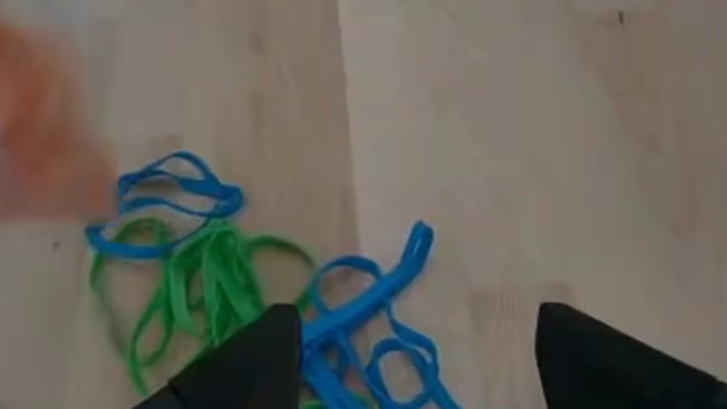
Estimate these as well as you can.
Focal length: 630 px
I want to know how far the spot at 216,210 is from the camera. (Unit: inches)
About 11.6 in.
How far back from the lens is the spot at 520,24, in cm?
About 34.3 cm.
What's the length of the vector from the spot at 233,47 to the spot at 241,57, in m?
About 0.009 m.
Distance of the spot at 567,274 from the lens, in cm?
About 26.2 cm.
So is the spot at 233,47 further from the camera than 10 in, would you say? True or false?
True.
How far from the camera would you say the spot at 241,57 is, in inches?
About 13.9 in.
